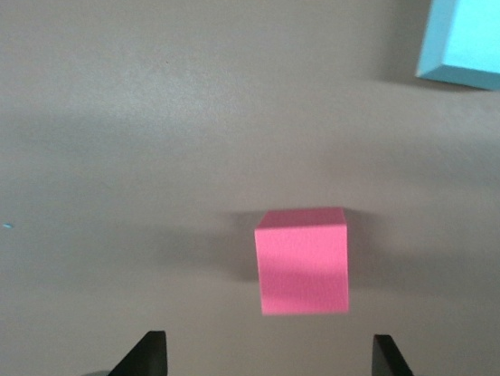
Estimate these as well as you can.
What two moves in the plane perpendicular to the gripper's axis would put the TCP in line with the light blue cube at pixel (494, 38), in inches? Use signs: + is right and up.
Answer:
4.7, 6.2
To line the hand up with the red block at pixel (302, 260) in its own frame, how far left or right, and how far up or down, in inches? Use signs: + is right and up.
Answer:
0.7, 1.2
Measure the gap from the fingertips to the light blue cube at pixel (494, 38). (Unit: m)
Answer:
0.202
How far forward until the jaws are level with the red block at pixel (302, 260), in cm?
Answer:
6.6
